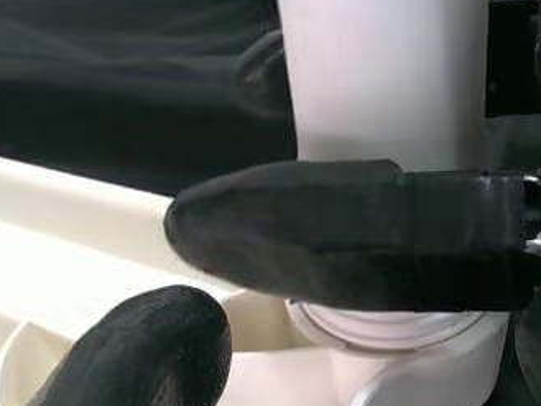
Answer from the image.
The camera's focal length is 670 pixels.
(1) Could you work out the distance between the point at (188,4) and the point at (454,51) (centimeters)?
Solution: 29.5 cm
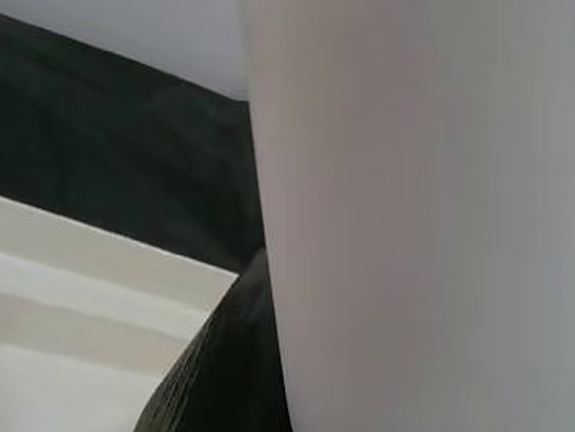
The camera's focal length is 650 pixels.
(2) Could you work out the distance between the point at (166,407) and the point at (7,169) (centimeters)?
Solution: 36.3 cm
